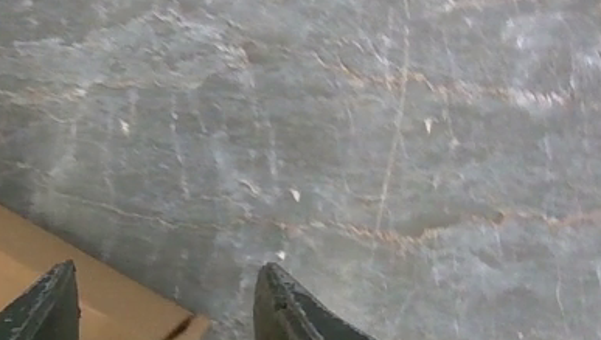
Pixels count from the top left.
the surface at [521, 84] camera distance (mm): 280
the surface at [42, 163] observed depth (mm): 259
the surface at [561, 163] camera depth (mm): 275
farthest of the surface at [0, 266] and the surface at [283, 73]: surface at [283, 73]
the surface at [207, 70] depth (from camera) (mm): 271
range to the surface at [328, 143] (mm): 270
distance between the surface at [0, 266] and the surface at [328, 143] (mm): 140
